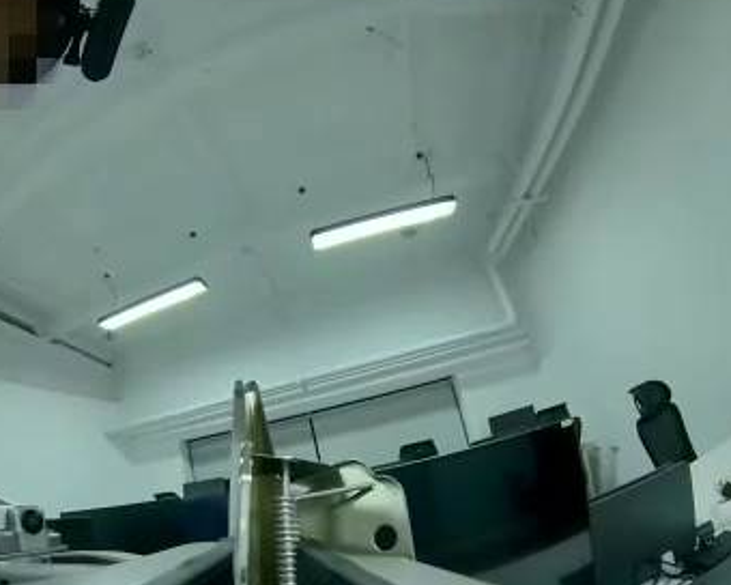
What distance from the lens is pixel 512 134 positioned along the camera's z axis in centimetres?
308.5

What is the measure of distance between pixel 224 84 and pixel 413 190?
197.9 centimetres

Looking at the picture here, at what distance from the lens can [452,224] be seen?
12.638ft

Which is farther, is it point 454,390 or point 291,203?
point 454,390

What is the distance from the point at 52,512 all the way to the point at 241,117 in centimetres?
406.7

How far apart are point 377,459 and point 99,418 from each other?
3682mm

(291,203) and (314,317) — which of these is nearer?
(291,203)

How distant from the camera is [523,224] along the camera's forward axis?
3698 millimetres

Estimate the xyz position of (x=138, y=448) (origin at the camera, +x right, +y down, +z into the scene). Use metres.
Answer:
(-3.051, 2.050, 3.337)

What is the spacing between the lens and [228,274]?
11.251 ft

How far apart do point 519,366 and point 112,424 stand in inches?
209.38

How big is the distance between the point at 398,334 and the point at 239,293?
6.349ft

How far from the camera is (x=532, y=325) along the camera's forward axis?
391.2 cm

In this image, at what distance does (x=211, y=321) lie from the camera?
12.746 feet

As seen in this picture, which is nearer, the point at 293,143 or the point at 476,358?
the point at 293,143

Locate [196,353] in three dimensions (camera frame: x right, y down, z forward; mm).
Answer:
(-2141, 726, 3733)

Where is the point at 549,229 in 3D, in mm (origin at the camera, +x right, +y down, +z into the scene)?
(1816, -672, 3293)

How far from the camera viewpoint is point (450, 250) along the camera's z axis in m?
4.16

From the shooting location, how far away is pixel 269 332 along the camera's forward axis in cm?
382.1

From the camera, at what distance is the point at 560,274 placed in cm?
327.8

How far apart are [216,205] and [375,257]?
6.280 feet
